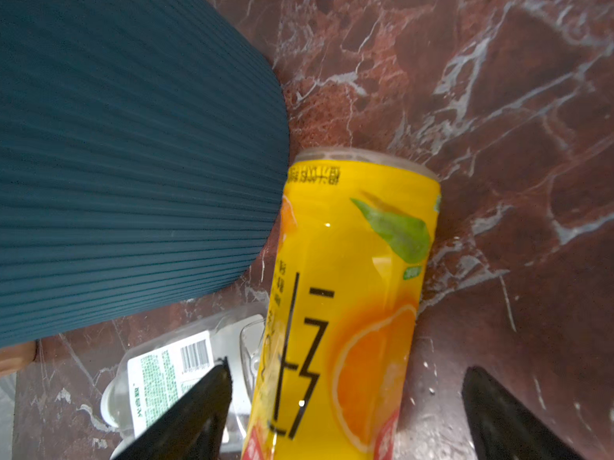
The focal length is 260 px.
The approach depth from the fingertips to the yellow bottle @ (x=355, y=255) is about twelve millimetres.
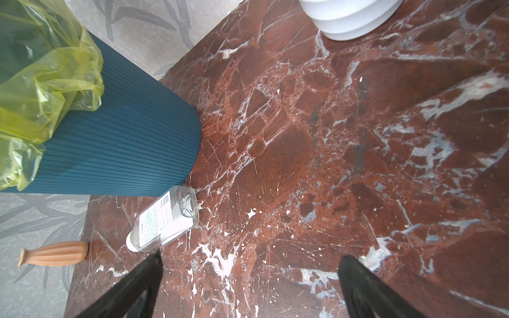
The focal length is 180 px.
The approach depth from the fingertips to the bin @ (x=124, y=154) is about one hundred fifty-eight millimetres.
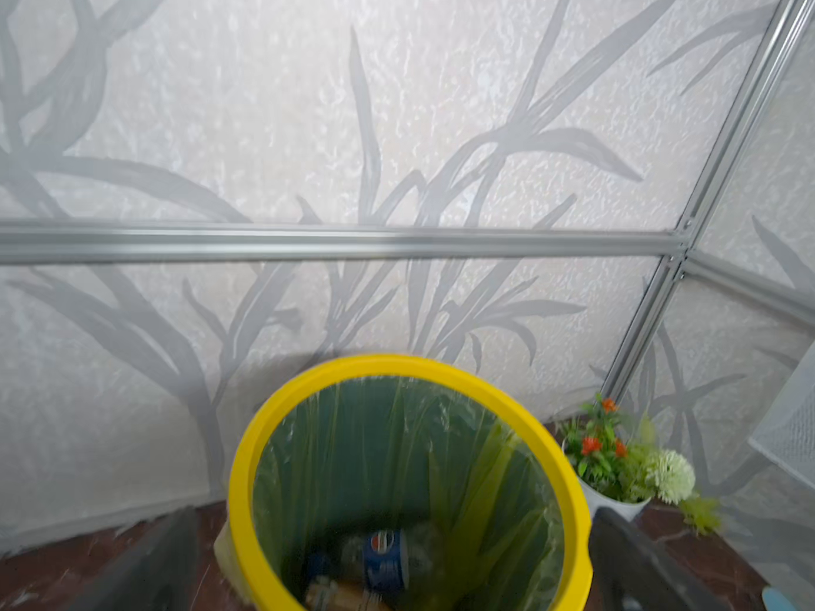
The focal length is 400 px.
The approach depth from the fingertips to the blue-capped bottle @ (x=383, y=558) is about two hundred five millimetres.
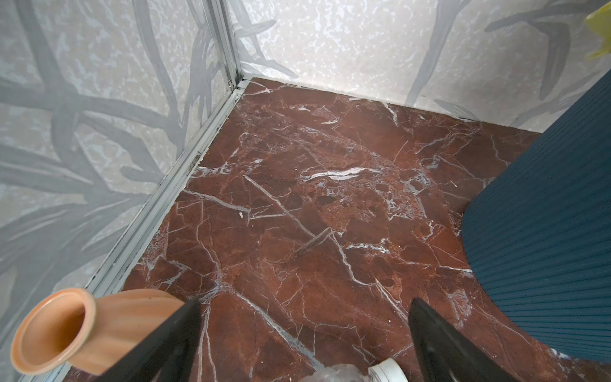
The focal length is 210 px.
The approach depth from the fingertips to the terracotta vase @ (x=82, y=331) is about thirteen millimetres.
